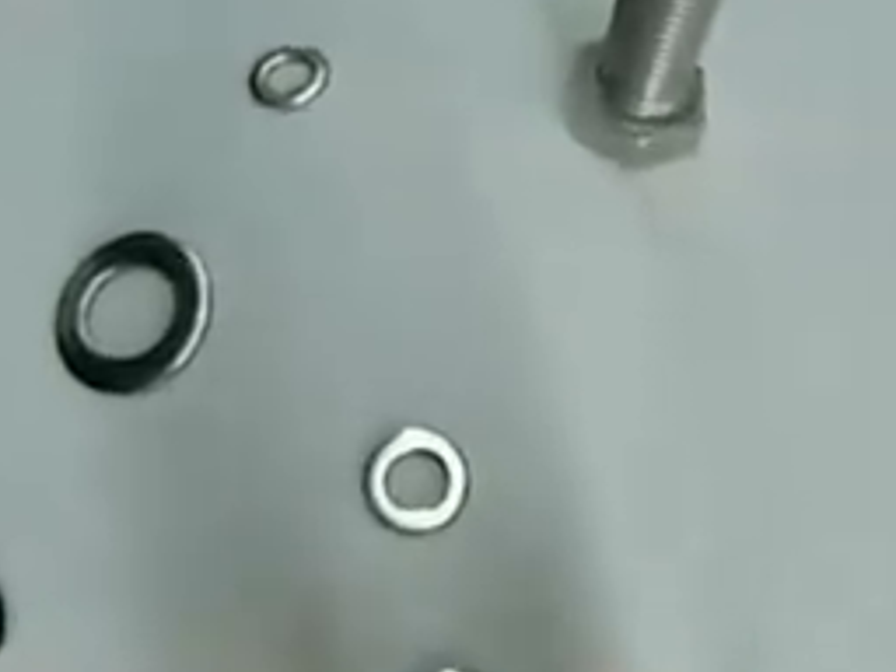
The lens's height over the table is 13 centimetres.
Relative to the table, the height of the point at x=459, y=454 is 0 centimetres.
